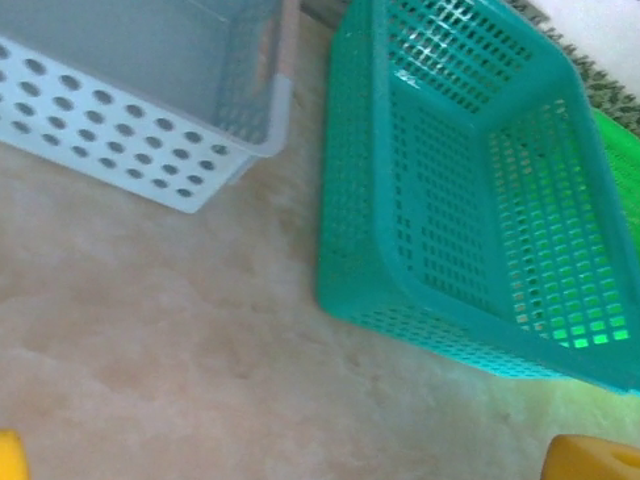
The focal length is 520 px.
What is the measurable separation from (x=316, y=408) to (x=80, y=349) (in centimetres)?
14.2

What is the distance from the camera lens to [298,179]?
1.277 ft

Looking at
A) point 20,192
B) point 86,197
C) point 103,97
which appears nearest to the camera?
point 103,97

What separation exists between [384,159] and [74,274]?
0.565 feet

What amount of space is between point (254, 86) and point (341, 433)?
21.6cm

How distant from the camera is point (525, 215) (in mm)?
490

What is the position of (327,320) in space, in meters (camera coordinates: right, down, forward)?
(0.005, 0.054, 0.346)

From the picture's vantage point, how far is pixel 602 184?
45.0 centimetres

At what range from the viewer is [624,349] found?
1.244 ft

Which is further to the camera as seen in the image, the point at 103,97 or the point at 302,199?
the point at 302,199

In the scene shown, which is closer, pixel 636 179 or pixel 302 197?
pixel 302 197

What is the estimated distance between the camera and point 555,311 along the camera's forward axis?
0.43 m

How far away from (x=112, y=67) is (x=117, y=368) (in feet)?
0.63

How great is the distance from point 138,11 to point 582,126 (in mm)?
389

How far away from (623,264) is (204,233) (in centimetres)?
31.8

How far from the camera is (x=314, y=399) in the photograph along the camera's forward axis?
1.024 feet

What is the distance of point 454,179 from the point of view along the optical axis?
512 millimetres

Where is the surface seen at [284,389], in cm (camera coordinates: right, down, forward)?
(-2.1, 8.9, 30.2)

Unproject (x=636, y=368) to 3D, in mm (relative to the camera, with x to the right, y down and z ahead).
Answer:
(217, 89, 365)

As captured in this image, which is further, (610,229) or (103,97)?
(610,229)

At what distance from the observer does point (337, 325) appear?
34.9cm

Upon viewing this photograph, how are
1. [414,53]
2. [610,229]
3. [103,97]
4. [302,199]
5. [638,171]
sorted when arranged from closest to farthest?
[103,97] < [302,199] < [610,229] < [414,53] < [638,171]

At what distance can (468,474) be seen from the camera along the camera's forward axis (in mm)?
361
